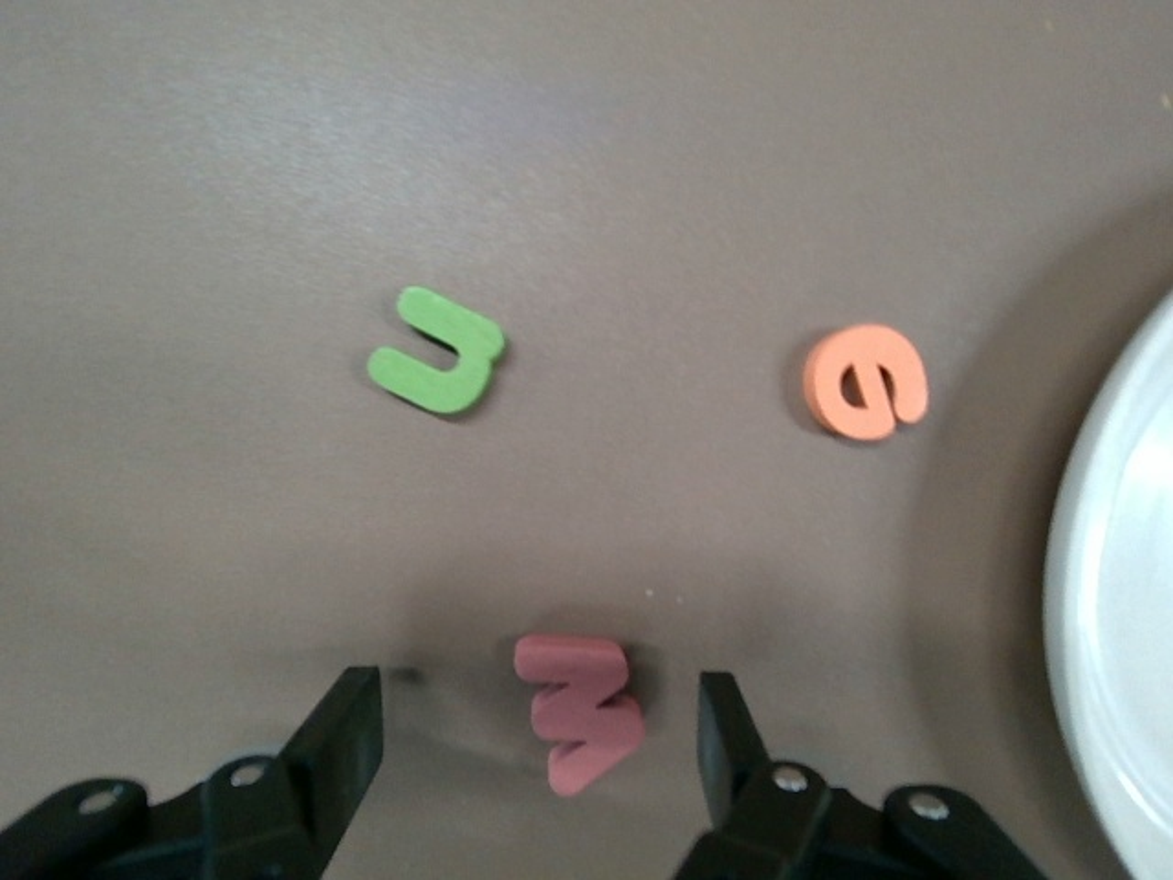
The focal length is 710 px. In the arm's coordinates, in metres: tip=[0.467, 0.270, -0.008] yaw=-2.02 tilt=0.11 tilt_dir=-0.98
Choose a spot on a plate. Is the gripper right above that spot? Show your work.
Plate: at (1109, 550)
Going straight down, the gripper lands at: (544, 701)
Error right in the picture ≈ 0.129 m
Error up in the picture ≈ 0.033 m
Picture right, in the arm's axes = (cos(yaw), sin(yaw)) = (cos(-2.02), sin(-2.02)) = (-0.434, -0.901)
Picture up, in the arm's axes = (-sin(yaw), cos(yaw)) = (0.901, -0.434)
Move = error right * picture right + error up * picture up = 0.129 * (-0.434, -0.901) + 0.033 * (0.901, -0.434) = (-0.026, -0.131) m
Target = tip + move = (0.467, 0.270) + (-0.026, -0.131) = (0.441, 0.139) m
Distance to move = sqrt((-0.026)^2 + (-0.131)^2) = 0.134 m
Lined up (within 0.02 m)? 0.134 >= 0.02, so no
